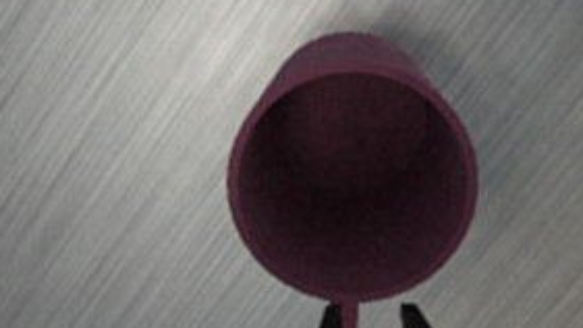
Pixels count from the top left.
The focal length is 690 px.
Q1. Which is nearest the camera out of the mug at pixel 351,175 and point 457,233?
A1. It's point 457,233.

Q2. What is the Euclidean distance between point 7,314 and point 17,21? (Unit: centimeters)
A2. Around 13.6 cm.

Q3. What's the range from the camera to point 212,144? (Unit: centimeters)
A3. Roughly 30.3 cm from the viewpoint.

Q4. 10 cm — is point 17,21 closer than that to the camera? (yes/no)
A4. No.

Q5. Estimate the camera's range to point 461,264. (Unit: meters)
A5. Estimated at 0.309 m.

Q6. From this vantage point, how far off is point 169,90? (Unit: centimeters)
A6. I'd say 29.8 cm.

